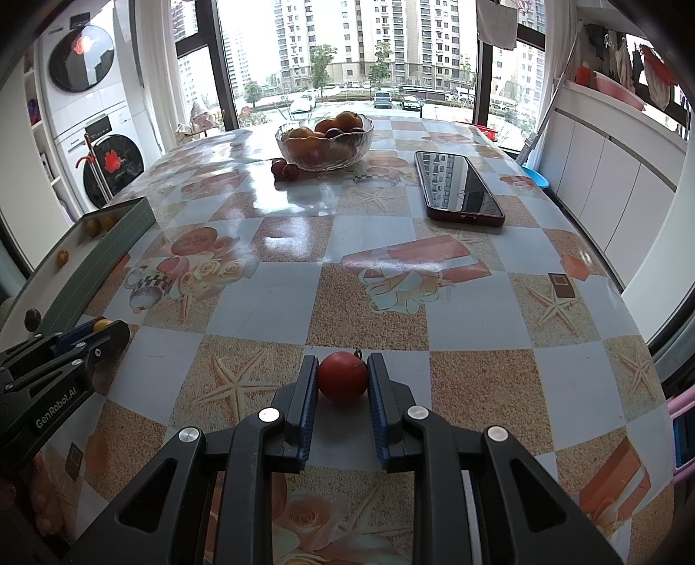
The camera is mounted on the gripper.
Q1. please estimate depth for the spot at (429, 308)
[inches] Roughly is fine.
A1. Estimated at 6 inches.

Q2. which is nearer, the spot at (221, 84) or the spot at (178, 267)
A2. The closer one is the spot at (178, 267).

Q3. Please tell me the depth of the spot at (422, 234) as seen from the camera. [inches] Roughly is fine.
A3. Looks like 8 inches.

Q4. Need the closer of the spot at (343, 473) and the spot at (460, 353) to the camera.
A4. It looks like the spot at (343, 473) is nearer.

